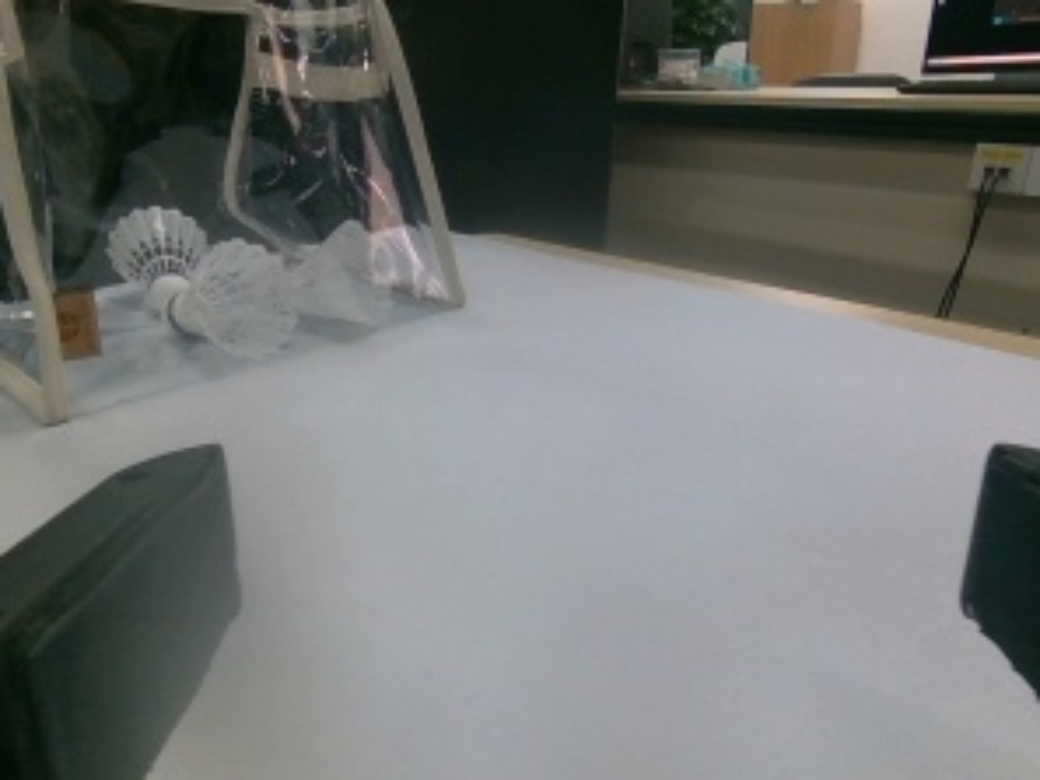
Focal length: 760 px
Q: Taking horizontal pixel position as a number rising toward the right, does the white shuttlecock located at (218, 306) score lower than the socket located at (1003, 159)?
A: yes
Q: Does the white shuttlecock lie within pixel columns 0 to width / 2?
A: yes
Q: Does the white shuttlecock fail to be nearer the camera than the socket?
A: no
